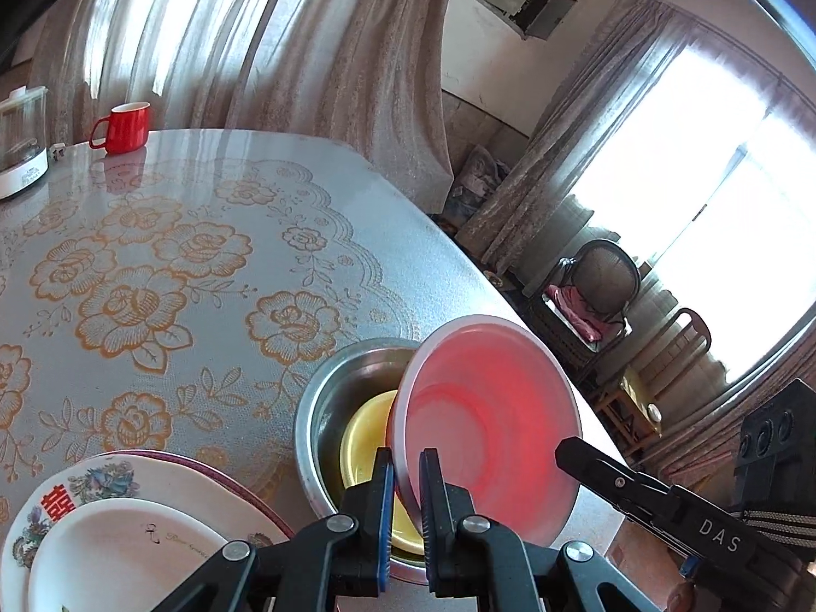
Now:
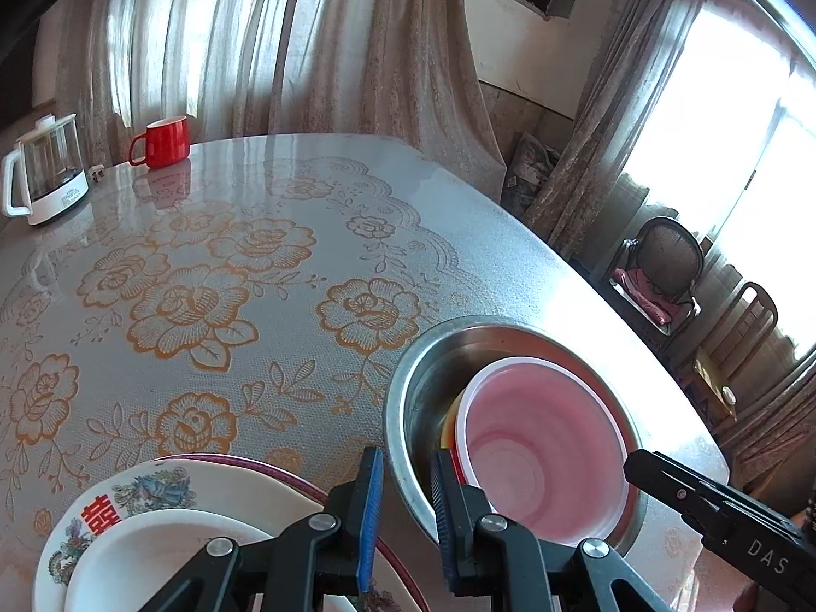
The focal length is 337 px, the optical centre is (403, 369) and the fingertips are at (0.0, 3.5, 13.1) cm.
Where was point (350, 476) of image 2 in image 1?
[267, 475]
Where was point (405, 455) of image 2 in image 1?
[309, 458]
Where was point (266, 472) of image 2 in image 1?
[198, 469]
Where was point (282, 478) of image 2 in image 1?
[211, 474]
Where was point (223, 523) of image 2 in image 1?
[164, 512]
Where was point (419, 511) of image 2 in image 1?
[320, 507]
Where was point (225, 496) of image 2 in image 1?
[163, 488]
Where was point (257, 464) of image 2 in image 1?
[190, 461]
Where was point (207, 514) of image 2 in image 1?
[151, 503]
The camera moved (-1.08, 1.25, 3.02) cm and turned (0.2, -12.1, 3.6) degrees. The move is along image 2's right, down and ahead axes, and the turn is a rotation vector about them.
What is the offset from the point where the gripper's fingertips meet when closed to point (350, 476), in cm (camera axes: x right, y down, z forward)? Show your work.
Same point in image 1: (267, 475)
Lens distortion: too large to triangulate
Depth: about 18.8 cm
Right of the camera: about -3.1 cm
Down from the camera: about 6.3 cm
Offset = (right, down, depth) - fingertips = (-3.1, 6.3, 18.8) - (0.0, 3.5, 13.1) = (-3.1, 2.8, 5.7) cm
Between the fingers? no
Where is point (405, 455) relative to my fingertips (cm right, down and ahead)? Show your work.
Same point in image 1: (309, 458)
Lens distortion: too large to triangulate
Depth: about 14.7 cm
Right of the camera: about 0.0 cm
Down from the camera: about 3.9 cm
Offset = (right, down, depth) - fingertips = (0.0, 3.9, 14.7) - (0.0, 3.5, 13.1) = (0.0, 0.4, 1.6) cm
Between the fingers? maybe
